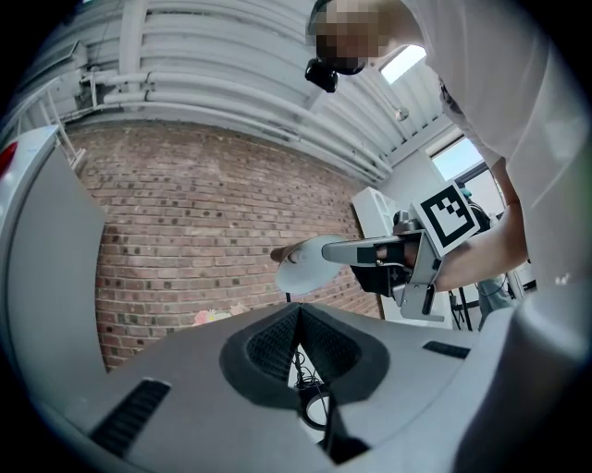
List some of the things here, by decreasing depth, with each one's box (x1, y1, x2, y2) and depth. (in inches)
white cabinet: [352, 188, 452, 329], 54.8 in
pink flower: [193, 310, 209, 325], 11.0 in

